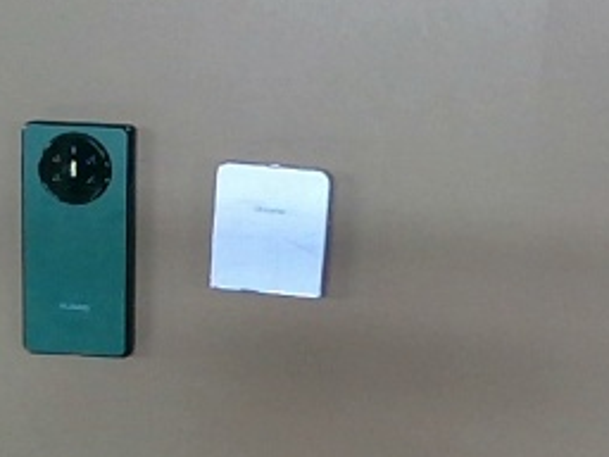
Tell me the distance between pixel x=136, y=393 and pixel x=234, y=232. I need it in centimeters. Roughly is fine.
Around 14cm
Pixel x=136, y=393 is how far from the camera in centimeters? Roughly is fine.
Around 67cm
What's the camera depth reading for pixel x=20, y=348 in centimeters? Roughly is fine.
Around 67cm
